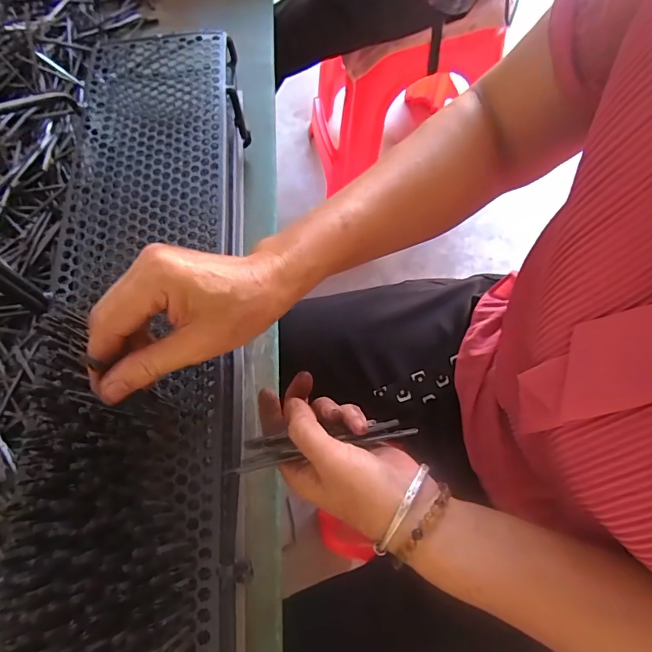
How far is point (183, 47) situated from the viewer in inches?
18.09

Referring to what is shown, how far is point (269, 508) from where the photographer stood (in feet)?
1.183

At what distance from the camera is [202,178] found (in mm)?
392

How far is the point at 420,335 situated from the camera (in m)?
0.452

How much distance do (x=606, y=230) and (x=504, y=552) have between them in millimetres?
183

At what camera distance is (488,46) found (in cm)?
88.6

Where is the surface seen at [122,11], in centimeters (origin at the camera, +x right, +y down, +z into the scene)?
(-27.7, -42.3, 60.8)

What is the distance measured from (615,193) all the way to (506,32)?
2.610 feet

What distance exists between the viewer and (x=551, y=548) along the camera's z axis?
251mm

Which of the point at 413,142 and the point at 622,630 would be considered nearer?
the point at 622,630

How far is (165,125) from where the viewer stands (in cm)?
41.7

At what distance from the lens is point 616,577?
0.244 meters

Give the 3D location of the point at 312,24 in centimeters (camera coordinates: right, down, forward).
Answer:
(-2.5, -50.0, 76.0)

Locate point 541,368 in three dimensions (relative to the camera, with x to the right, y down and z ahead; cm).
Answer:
(12.6, 2.6, 25.9)

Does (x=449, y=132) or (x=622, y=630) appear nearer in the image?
(x=622, y=630)

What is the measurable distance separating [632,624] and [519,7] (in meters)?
0.945

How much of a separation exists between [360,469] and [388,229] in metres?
0.165

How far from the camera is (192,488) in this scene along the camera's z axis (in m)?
0.287

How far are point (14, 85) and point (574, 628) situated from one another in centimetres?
72.7

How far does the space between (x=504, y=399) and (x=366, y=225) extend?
0.570ft

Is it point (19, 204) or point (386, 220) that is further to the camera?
point (19, 204)

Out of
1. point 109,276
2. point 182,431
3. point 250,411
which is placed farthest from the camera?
point 250,411

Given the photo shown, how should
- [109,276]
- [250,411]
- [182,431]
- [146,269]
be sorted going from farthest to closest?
[250,411] > [109,276] > [182,431] > [146,269]
